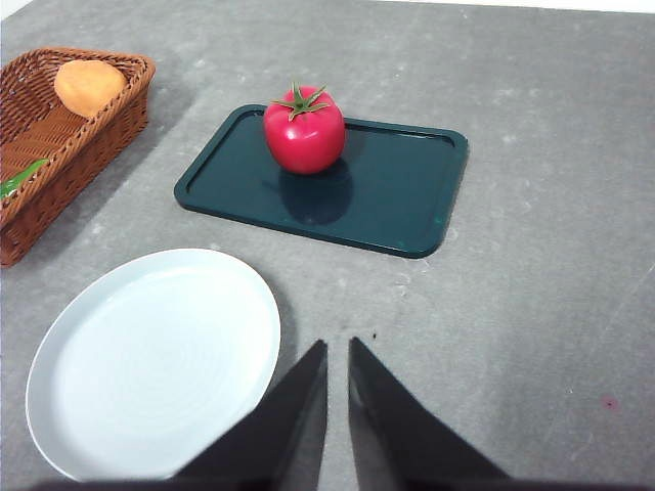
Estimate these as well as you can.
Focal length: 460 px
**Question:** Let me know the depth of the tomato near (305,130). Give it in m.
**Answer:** 0.41 metres.

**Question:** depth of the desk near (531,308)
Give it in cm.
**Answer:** 35 centimetres.

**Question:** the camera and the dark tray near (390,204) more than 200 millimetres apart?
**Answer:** Yes.

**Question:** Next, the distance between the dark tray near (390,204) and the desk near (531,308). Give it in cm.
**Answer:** 15 centimetres.

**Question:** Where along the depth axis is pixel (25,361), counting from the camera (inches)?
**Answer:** 14 inches.

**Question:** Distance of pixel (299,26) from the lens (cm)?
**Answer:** 65 centimetres.

